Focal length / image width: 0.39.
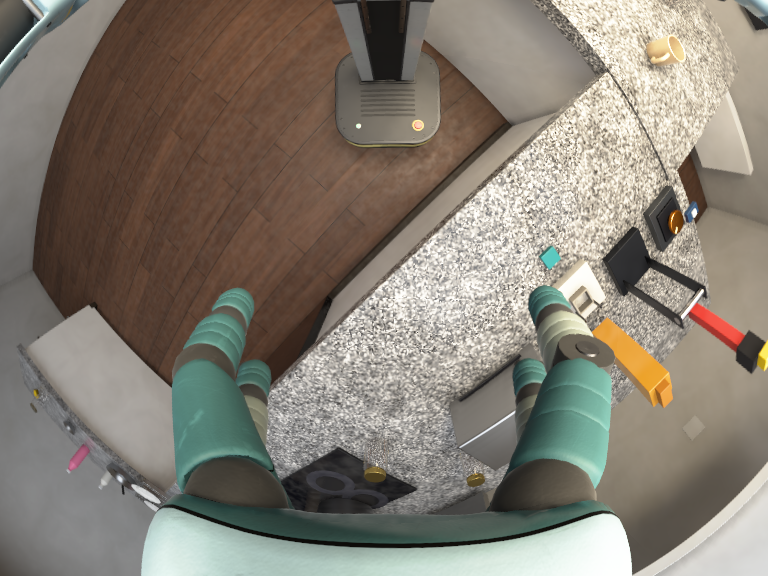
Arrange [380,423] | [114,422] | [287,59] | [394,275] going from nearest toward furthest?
[394,275], [380,423], [287,59], [114,422]

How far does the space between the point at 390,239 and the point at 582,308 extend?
990mm

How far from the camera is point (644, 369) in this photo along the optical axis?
414 mm

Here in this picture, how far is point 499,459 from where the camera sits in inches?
25.23

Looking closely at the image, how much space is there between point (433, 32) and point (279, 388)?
1498 mm

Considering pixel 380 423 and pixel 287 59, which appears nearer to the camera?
pixel 380 423

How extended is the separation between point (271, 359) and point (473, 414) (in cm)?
122.7

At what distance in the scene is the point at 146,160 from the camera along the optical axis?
134.7 centimetres

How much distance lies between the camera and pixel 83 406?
1.198 m

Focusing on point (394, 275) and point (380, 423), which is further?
point (380, 423)

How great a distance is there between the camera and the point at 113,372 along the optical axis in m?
1.572

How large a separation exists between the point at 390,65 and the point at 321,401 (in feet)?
3.609

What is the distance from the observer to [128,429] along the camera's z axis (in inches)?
55.34

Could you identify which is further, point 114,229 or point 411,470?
point 114,229

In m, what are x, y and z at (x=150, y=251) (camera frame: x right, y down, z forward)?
(-1.559, -0.244, 1.571)

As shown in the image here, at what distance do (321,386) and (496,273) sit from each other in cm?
52.2

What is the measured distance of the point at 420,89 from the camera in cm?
103.4

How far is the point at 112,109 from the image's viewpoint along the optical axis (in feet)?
3.892

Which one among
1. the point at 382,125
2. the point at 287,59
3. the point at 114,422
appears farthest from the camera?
the point at 114,422

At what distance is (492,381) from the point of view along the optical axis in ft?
2.283

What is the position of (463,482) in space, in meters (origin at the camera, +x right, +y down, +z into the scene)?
(0.296, 0.723, 0.927)

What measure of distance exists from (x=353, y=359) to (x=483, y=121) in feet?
4.216

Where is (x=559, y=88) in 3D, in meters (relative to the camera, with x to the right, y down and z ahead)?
(0.561, -0.638, 0.694)
